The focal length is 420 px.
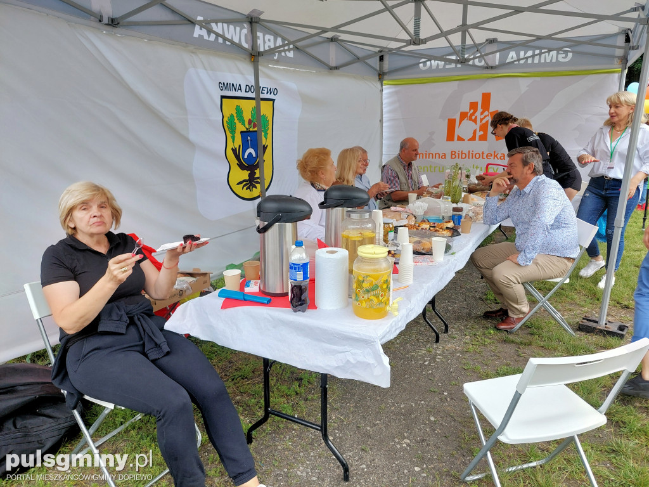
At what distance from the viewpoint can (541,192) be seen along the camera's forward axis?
2949mm

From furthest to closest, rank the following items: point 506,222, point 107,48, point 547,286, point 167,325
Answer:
point 506,222 > point 547,286 > point 107,48 > point 167,325

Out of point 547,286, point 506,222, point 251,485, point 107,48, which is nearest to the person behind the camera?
point 251,485

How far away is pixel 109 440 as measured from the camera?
217 cm

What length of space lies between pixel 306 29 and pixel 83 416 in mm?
4515

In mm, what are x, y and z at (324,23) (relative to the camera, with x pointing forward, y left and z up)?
(4574, -3, 2396)

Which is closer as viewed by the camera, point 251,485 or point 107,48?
point 251,485

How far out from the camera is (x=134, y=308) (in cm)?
191

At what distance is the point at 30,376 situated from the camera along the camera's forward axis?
220 cm

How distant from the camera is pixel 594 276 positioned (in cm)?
439

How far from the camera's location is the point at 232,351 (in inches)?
121

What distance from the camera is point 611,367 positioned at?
1406 mm

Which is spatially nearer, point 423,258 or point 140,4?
point 423,258

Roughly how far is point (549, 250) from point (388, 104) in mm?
5081

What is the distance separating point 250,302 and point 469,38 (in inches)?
225

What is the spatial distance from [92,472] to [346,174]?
2759 mm

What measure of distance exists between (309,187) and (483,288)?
2179 mm

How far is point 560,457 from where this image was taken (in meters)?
2.02

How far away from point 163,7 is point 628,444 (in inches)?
169

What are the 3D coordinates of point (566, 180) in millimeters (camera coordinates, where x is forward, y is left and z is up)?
(4711, -2709, 707)

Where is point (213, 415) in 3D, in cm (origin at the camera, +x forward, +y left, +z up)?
(168, 44, -69)

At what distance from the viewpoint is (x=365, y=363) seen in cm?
156

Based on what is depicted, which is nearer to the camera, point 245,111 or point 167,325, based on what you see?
point 167,325
